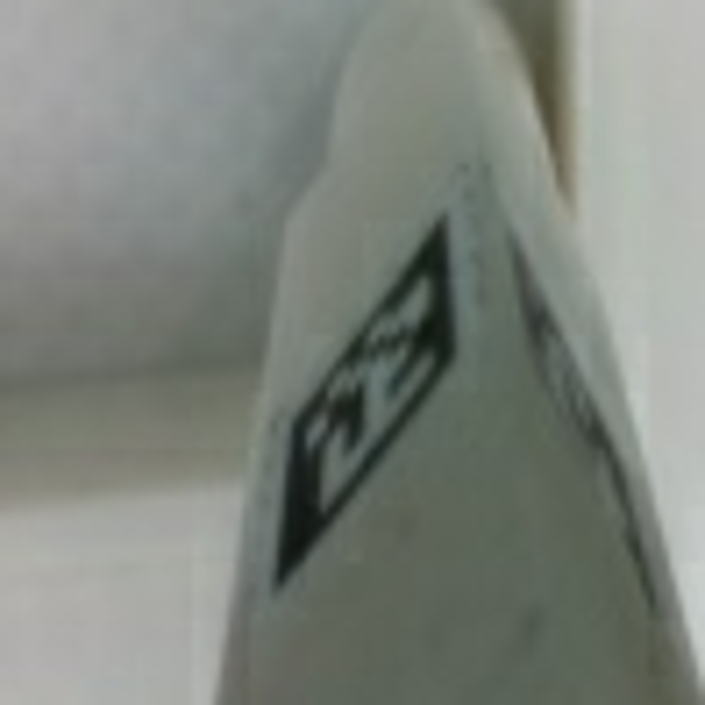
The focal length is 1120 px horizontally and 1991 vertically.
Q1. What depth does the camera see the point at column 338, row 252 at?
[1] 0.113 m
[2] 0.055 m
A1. [1] 0.113 m

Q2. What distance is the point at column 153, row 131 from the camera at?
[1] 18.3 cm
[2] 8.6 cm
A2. [1] 18.3 cm

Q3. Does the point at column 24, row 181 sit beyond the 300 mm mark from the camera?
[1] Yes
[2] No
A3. [2] No

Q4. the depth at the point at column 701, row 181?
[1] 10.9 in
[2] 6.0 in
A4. [2] 6.0 in

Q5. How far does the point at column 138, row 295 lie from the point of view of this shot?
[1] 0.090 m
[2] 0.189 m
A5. [2] 0.189 m

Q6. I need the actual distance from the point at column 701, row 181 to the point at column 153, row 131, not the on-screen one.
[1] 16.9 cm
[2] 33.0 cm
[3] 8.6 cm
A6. [3] 8.6 cm

